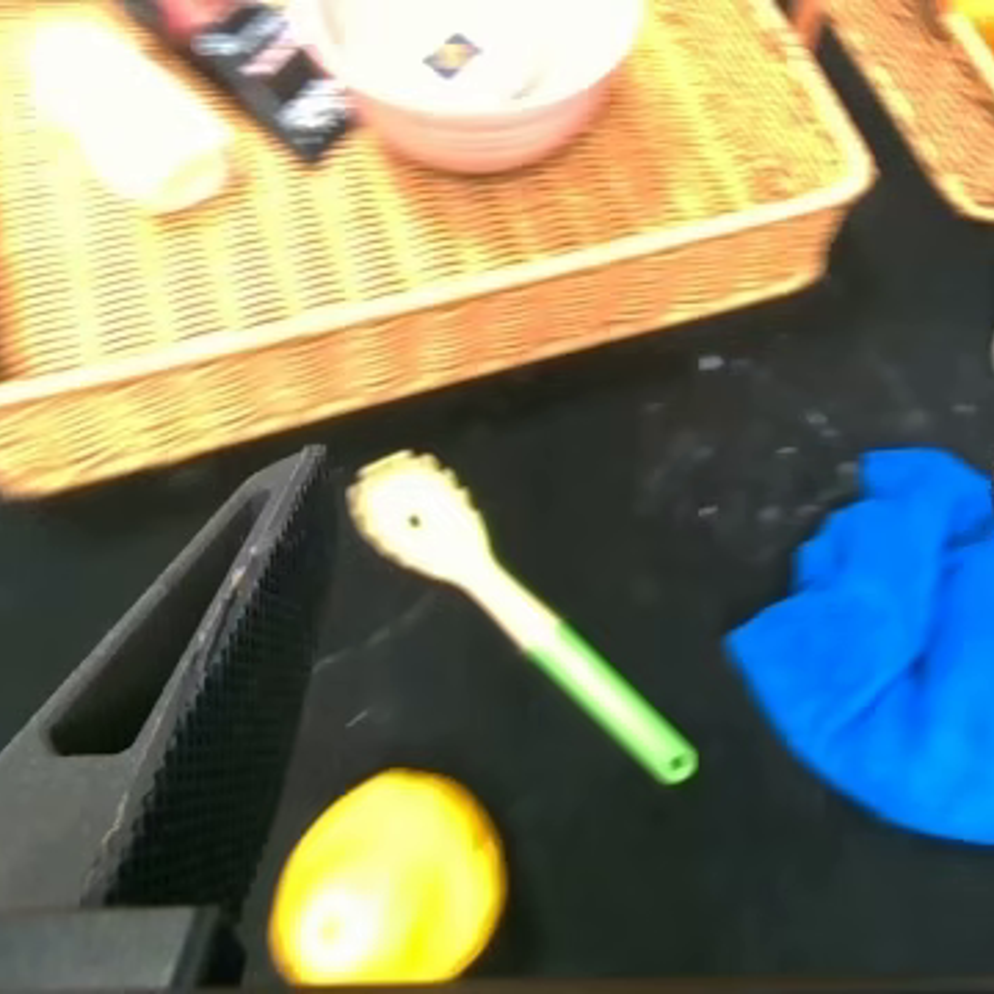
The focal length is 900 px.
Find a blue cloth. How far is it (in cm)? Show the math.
Pixel: (901, 666)
Edge pixels: (836, 512), (970, 840)
Size in the image = √((970 − 836)² + (840 − 512)²) = 354 px
True size ≈ 13.1 cm
Distance from the camera = focal length × true size ÷ size in the image = 900 × 13.1 ÷ 354 = 33.3 cm
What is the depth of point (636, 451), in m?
0.403
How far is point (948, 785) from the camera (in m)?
0.319
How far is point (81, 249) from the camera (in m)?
0.407
